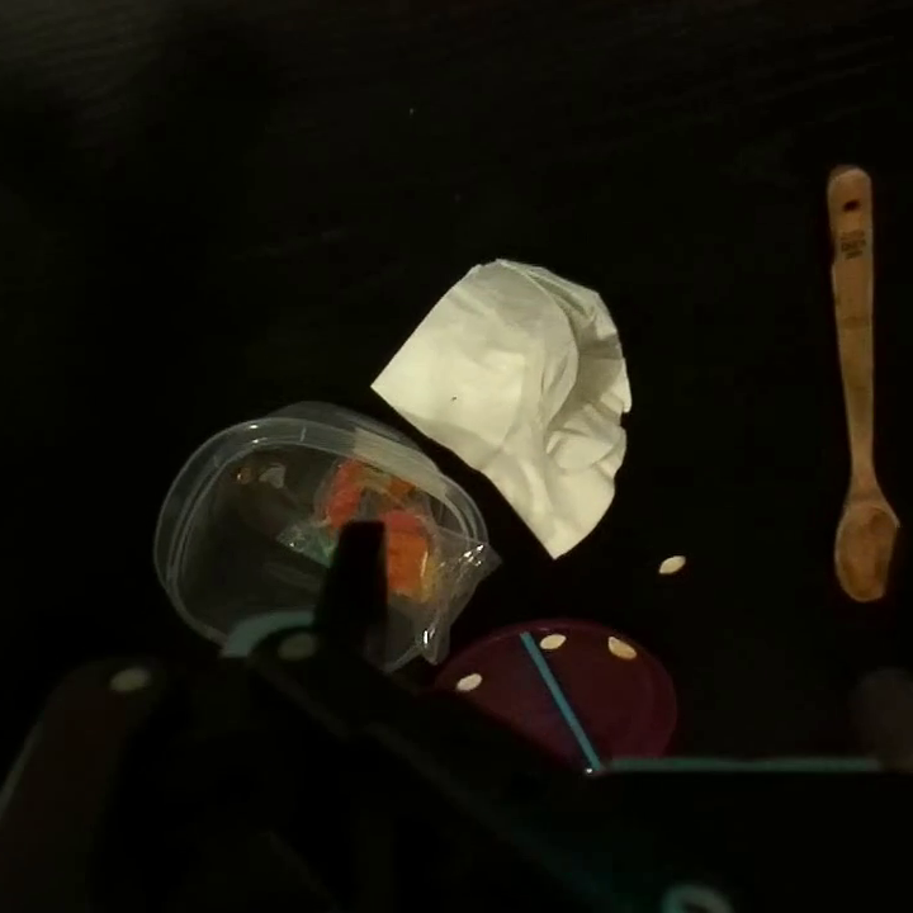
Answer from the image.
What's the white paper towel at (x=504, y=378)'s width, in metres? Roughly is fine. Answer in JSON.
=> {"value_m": 0.14}
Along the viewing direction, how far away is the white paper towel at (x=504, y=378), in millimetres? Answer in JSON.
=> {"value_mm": 539}
